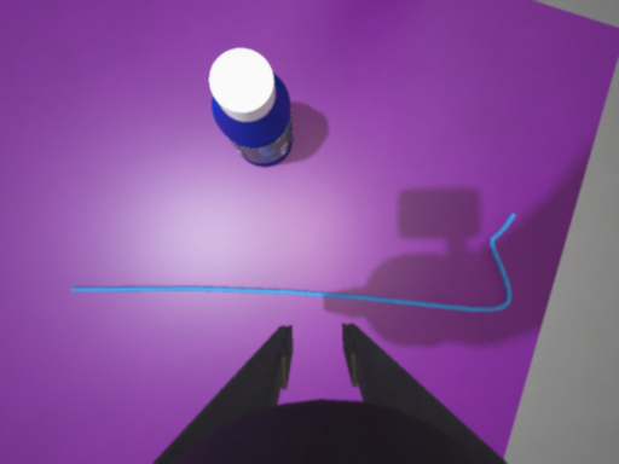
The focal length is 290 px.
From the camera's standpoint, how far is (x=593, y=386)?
1.006 m

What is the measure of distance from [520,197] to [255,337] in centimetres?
24.2

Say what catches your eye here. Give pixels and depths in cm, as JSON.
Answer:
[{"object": "bottle", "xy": [252, 108], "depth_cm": 14.1}]

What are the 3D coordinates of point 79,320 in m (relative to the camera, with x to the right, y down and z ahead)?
(-0.179, 0.069, 0.230)

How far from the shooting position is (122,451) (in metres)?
0.232

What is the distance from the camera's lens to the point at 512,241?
24.0 centimetres

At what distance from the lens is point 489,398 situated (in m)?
0.242

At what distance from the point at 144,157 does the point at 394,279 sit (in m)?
0.220

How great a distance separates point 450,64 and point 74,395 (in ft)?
1.300

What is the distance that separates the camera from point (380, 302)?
0.237 m

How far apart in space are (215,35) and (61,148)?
148 millimetres

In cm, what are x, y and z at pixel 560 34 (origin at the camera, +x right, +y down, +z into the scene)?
(20.4, -16.1, 23.9)

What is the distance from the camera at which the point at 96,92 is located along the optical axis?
0.228 m

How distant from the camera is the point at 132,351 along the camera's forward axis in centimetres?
23.1

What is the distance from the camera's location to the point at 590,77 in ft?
0.790
